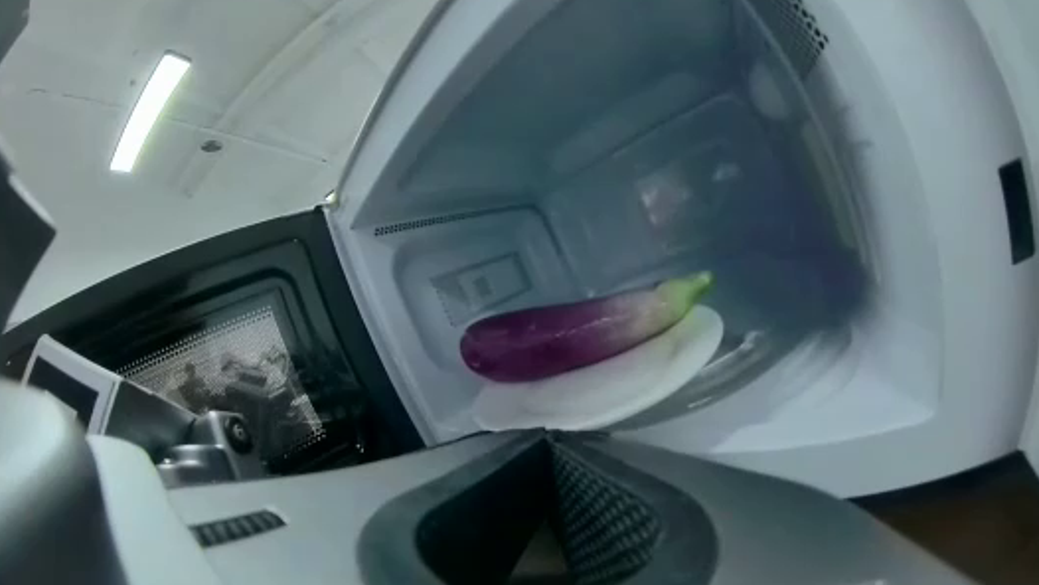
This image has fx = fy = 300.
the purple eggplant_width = 3.5 centimeters
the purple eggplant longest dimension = 13.8 centimeters
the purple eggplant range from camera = 16.4 centimeters
